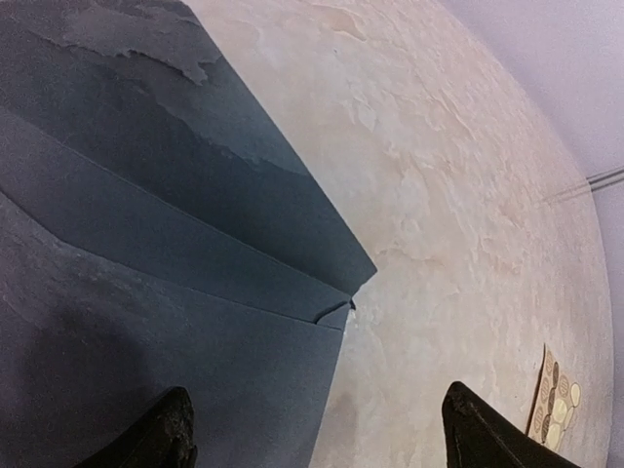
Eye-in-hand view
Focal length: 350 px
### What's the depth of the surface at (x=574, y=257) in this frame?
15.3 in

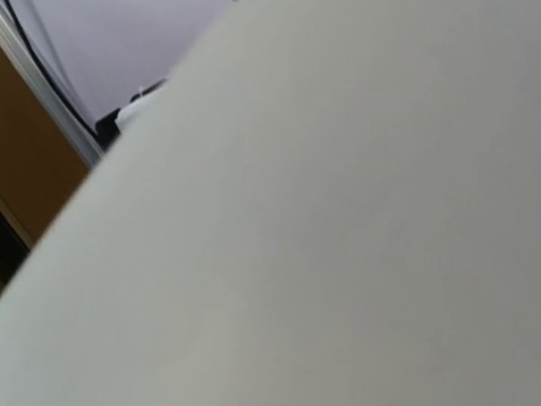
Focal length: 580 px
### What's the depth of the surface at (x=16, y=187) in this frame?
61.9 in

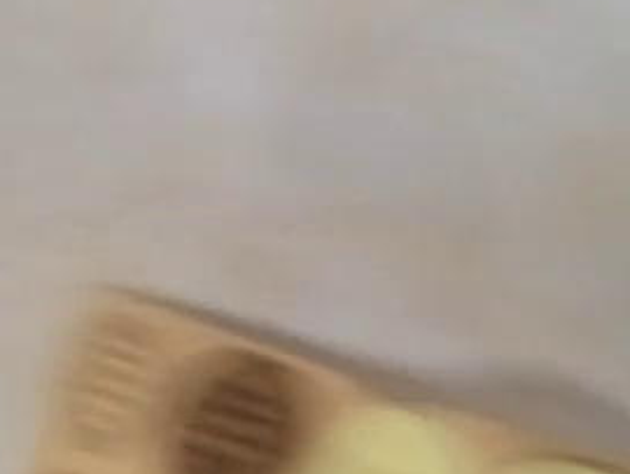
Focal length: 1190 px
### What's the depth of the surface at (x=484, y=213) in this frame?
7.0 in

